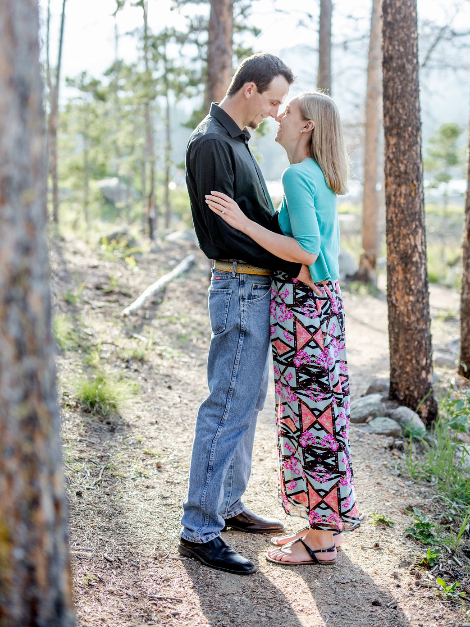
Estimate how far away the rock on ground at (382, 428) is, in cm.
455.5
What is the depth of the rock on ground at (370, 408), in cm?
478.1
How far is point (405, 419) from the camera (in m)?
4.594
